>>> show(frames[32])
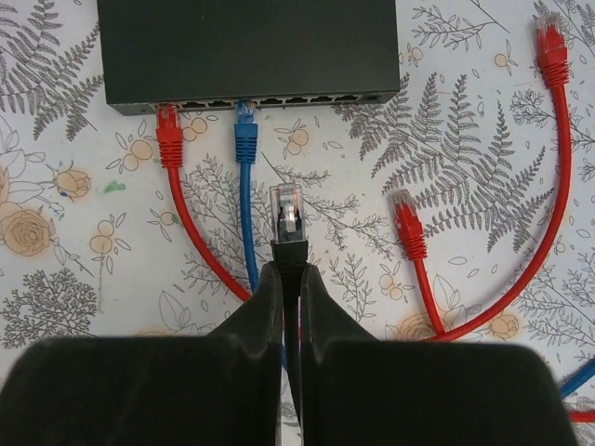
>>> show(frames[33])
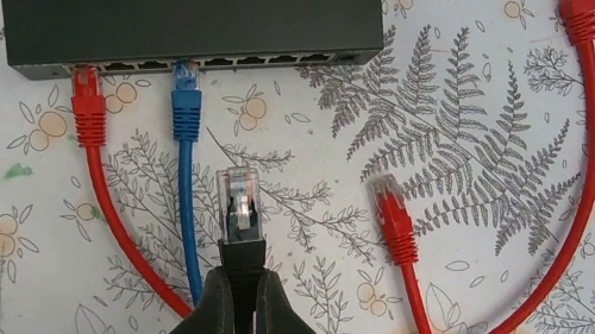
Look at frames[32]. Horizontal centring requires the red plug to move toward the right.
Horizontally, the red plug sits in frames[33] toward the left.
